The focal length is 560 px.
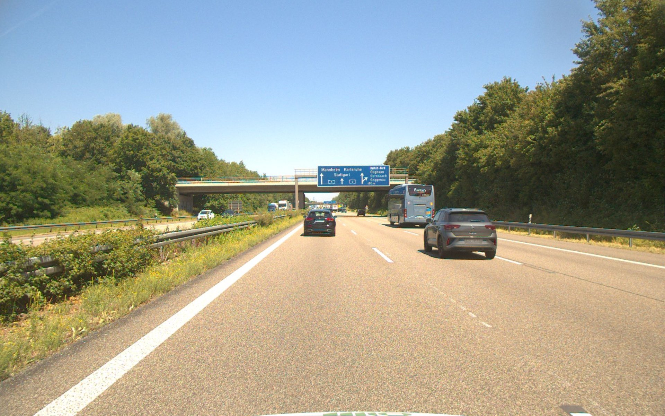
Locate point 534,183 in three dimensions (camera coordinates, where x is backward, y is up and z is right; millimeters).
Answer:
(-47660, 1699, 16768)

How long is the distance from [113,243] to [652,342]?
31.5 ft

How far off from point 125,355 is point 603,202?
34.3 meters

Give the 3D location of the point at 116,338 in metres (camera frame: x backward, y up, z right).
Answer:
(-6.61, -1.51, -2.61)

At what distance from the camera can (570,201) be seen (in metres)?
40.2

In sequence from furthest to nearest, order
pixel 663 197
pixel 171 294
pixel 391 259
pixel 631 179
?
pixel 631 179
pixel 663 197
pixel 391 259
pixel 171 294

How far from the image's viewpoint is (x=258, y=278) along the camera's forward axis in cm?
1236

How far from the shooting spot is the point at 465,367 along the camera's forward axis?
5.49m

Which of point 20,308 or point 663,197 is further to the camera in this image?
point 663,197

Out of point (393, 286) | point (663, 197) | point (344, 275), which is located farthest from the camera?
point (663, 197)

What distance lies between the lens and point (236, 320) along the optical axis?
25.2 feet

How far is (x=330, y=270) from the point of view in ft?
45.4

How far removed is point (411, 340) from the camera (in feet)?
21.5

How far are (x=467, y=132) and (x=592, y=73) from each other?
28375 mm

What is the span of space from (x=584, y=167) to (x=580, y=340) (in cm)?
3435

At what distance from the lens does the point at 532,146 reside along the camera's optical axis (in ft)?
146

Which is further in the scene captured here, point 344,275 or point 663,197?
point 663,197

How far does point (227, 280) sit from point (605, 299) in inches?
288

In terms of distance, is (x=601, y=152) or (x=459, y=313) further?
(x=601, y=152)

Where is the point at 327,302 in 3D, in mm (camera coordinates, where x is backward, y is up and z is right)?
(-9165, -1525, -164)

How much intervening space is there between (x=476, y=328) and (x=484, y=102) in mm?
64129

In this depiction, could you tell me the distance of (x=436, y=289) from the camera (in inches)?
428

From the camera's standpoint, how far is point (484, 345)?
6436mm
